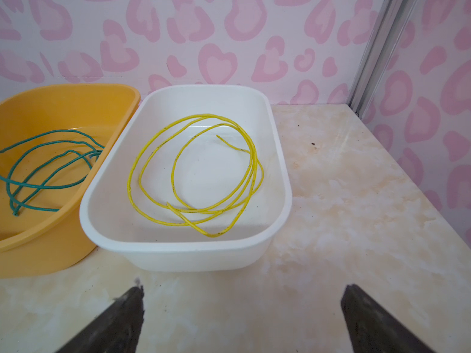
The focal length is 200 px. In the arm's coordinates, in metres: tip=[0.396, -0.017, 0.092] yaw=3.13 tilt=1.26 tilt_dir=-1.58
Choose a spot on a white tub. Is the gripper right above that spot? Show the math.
White tub: pixel (160, 248)
Where the gripper would land: (240, 338)
Gap right in the picture ≈ -0.051 m
Gap up in the picture ≈ 0.034 m
Picture right, in the arm's axes = (cos(yaw), sin(yaw)) = (cos(3.13), sin(3.13)) = (-1.000, 0.012)
Picture up, in the arm's axes = (-sin(yaw), cos(yaw)) = (-0.012, -1.000)
Move = gap right × picture right + gap up × picture up = -0.051 × (-1.000, 0.012) + 0.034 × (-0.012, -1.000) = (0.051, -0.035) m
Goal = tip + move = (0.396, -0.017) + (0.051, -0.035) = (0.447, -0.052) m
Length of the move = √(0.051² + (-0.035)²) = 0.062 m
Lined up (within 0.02 m)? 0.062 ≥ 0.02, so no
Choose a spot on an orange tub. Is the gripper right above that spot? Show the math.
Orange tub: pixel (6, 245)
Where the gripper would land: (240, 338)
Gap right in the picture ≈ -0.149 m
Gap up in the picture ≈ 0.034 m
Picture right, in the arm's axes = (cos(yaw), sin(yaw)) = (cos(3.13), sin(3.13)) = (-1.000, 0.012)
Picture up, in the arm's axes = (-sin(yaw), cos(yaw)) = (-0.012, -1.000)
Move = gap right × picture right + gap up × picture up = -0.149 × (-1.000, 0.012) + 0.034 × (-0.012, -1.000) = (0.149, -0.036) m
Goal = tip + move = (0.396, -0.017) + (0.149, -0.036) = (0.545, -0.053) m
Length of the move = √(0.149² + (-0.036)²) = 0.153 m
Lined up (within 0.02 m)? 0.153 ≥ 0.02, so no
